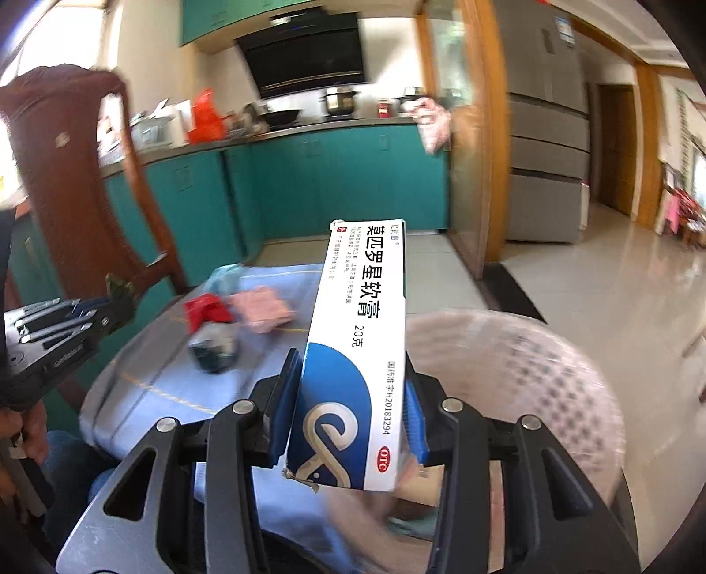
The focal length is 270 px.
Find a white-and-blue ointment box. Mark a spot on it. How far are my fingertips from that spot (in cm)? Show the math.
Where the fingertips would meet: at (351, 361), depth ≈ 12.9 cm
White-and-blue ointment box: at (357, 348), depth ≈ 10.4 cm
Ahead = object depth − fingertip depth = 10.4 − 12.9 = -2.5 cm
Right of the fingertips ≈ 0.2 cm
Down from the fingertips ≈ -1.3 cm
Total distance = √(ahead² + right² + down²) = √((-2.5)² + 0.2² + (-1.3)²) = 2.8 cm
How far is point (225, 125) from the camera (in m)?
1.209
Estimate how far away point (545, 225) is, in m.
1.471
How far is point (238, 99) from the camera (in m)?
1.778
